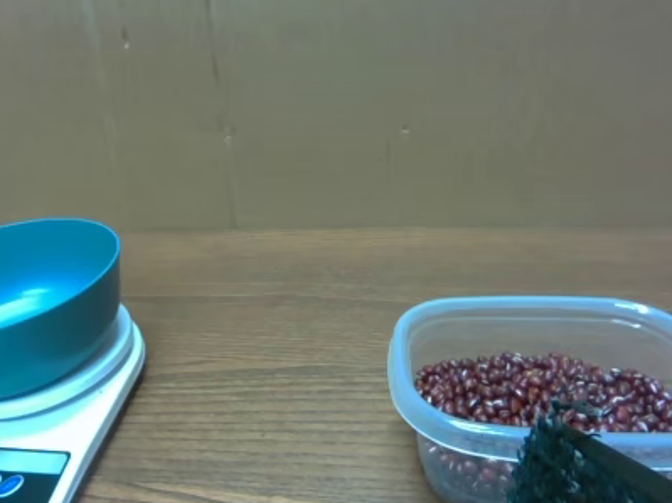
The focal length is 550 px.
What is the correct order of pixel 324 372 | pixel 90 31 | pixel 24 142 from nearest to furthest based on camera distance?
pixel 324 372
pixel 90 31
pixel 24 142

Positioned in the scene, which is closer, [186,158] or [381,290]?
[381,290]

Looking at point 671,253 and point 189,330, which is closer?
point 189,330

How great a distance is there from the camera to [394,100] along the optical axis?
1.849 ft

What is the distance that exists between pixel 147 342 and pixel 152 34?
32.4 cm

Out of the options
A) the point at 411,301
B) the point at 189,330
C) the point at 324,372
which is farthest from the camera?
the point at 411,301

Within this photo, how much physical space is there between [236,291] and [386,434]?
0.218m

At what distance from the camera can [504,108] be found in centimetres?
56.0

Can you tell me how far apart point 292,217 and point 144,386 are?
0.953 ft

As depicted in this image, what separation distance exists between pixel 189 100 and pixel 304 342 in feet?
1.001

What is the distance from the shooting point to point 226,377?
399 millimetres

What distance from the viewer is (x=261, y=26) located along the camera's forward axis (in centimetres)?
53.9

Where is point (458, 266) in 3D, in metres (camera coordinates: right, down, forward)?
(0.114, 0.014, 0.541)

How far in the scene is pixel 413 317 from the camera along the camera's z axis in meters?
0.333

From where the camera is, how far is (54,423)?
12.76 inches

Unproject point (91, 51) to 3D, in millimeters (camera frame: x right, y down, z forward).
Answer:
(-265, -218, 559)

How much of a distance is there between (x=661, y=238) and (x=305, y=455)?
1.432ft

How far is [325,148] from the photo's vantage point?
0.591 metres

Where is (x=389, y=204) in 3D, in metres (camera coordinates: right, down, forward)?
(0.056, -0.052, 0.614)

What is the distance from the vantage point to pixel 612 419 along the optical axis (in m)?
0.302

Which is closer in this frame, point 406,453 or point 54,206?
point 406,453

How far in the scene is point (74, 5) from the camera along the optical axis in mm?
539

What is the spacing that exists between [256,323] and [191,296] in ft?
0.277
